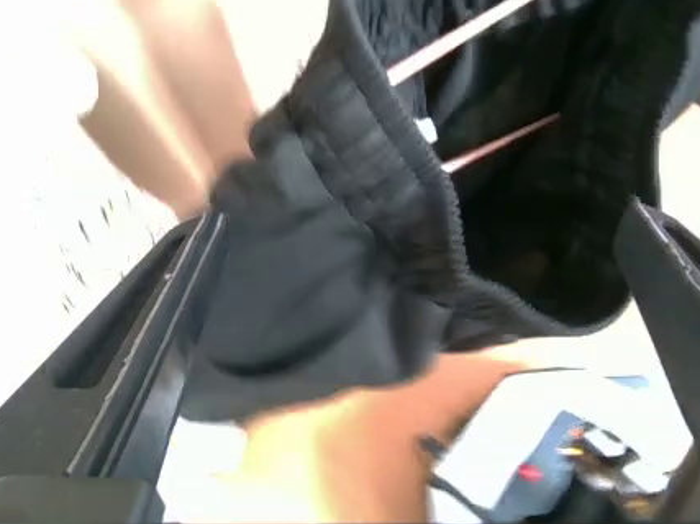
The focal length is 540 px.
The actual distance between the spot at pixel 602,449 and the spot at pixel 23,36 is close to 1.14 meters.
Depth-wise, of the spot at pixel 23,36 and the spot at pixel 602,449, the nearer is the spot at pixel 23,36.
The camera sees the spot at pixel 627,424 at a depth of 0.96 meters.
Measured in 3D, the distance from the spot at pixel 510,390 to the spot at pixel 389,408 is 0.34 meters.
